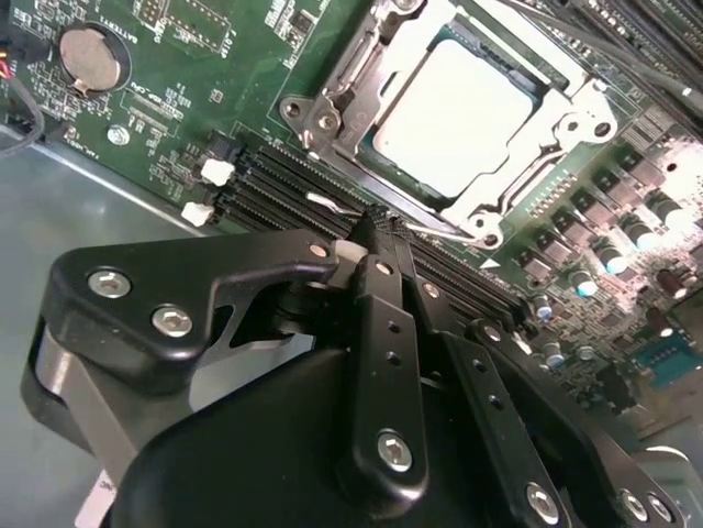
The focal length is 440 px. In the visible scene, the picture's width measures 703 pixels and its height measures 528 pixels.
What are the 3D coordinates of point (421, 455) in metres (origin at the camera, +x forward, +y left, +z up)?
(0.064, -0.011, -0.029)

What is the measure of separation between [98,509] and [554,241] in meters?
0.17

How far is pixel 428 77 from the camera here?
0.457 feet

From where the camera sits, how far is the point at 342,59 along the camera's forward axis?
0.14 meters

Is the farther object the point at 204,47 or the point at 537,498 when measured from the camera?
the point at 204,47

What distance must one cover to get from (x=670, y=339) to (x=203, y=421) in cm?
21.8

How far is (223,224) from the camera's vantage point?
0.18 meters

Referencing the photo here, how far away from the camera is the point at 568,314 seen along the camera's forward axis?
199mm

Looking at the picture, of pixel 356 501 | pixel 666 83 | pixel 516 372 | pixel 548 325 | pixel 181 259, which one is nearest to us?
pixel 356 501

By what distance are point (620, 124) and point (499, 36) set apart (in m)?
0.05

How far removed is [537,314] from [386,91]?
11.5 centimetres

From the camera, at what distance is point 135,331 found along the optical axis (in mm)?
65

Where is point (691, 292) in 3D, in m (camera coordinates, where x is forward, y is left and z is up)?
(0.186, -0.148, -0.013)

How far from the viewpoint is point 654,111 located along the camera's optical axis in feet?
0.48

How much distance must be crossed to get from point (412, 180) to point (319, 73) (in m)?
0.05

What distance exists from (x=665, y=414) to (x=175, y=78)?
249mm

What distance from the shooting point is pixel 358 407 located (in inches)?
2.64

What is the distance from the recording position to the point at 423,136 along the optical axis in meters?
0.15

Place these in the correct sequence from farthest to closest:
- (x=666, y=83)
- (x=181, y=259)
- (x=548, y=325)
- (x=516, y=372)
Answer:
(x=548, y=325)
(x=666, y=83)
(x=516, y=372)
(x=181, y=259)

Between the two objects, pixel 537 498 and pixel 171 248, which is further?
pixel 171 248

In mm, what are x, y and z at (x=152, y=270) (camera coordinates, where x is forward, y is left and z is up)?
(77, 35, -1)

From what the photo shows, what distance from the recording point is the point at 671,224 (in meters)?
0.16

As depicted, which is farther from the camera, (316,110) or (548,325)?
(548,325)
